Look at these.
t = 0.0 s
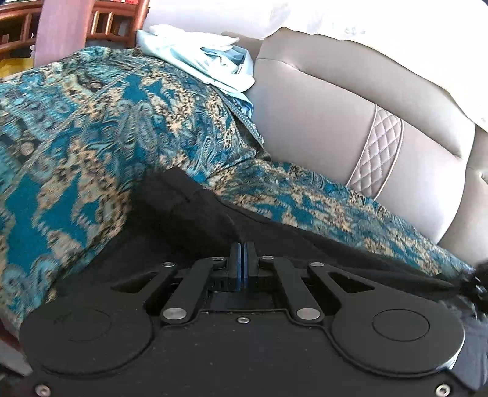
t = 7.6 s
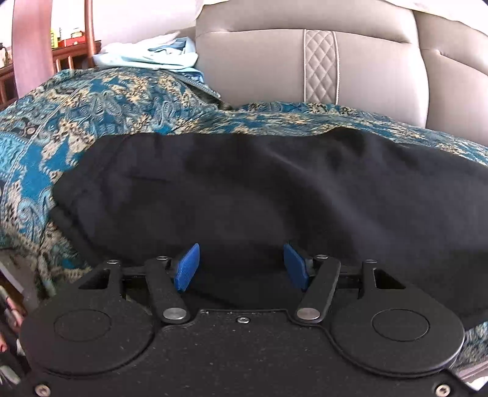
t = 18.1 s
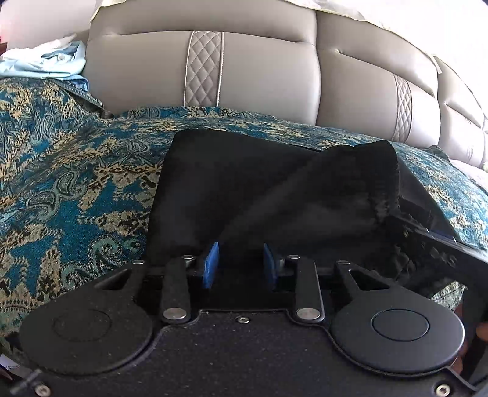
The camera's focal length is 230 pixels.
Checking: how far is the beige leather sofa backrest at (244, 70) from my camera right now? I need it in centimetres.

52.6 cm.

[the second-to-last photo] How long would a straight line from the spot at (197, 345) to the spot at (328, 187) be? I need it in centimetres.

17.7 cm.

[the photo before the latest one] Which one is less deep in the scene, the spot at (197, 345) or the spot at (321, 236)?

The spot at (197, 345).

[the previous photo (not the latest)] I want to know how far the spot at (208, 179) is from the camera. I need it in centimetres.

23.2 cm.

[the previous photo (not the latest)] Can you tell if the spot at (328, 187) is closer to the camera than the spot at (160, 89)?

Yes.

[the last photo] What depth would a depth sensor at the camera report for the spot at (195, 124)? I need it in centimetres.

42.1 cm.

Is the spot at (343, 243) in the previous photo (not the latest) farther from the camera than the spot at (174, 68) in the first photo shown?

No.

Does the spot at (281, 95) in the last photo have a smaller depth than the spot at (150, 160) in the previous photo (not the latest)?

No.

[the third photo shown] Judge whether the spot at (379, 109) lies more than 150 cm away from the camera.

No.

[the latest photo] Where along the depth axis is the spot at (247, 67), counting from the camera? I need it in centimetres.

52.5 cm.

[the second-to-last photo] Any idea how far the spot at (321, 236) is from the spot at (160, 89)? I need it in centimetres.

46.1 cm.

